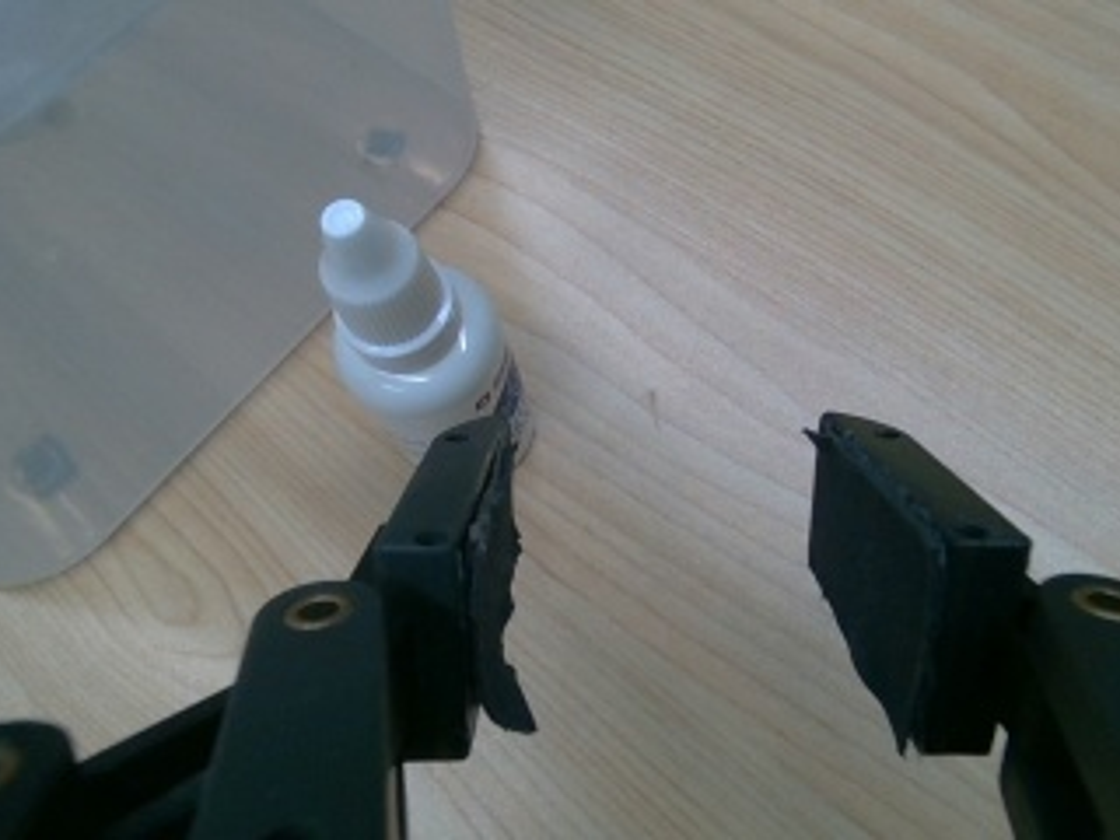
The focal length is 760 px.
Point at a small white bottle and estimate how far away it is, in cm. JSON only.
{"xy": [425, 358], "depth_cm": 12.7}
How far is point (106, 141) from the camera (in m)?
0.121
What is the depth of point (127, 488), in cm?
17.1
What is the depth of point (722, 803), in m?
0.151
